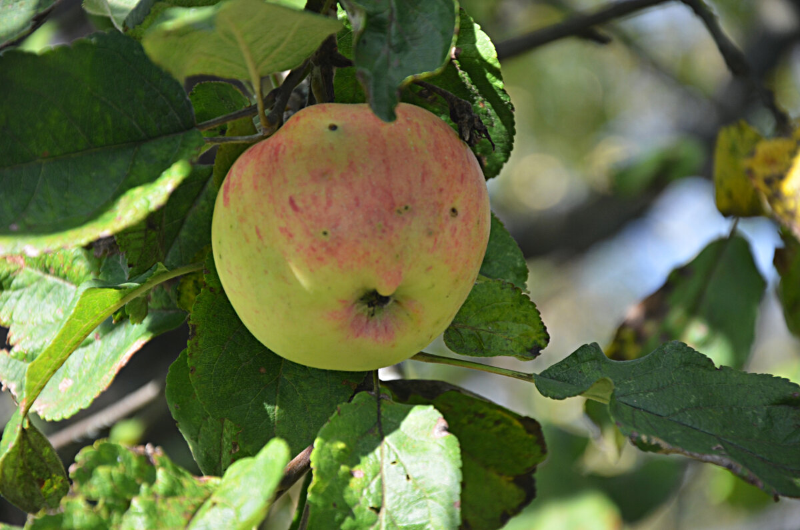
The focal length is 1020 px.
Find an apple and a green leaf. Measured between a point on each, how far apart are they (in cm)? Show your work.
Apple: at (351, 235), depth ≈ 22.7 cm
Green leaf: at (256, 379), depth ≈ 25.8 cm
Offset in the image plane ≈ 4.4 cm
Depth offset = 25.8 - 22.7 = 3.1 cm
Straight-line distance = √(offset in the image plane² + depth offset²) = √(4.4² + 3.1²) = 5.4 cm
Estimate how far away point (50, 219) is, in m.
0.22
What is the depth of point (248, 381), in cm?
25.8
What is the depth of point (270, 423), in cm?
25.8
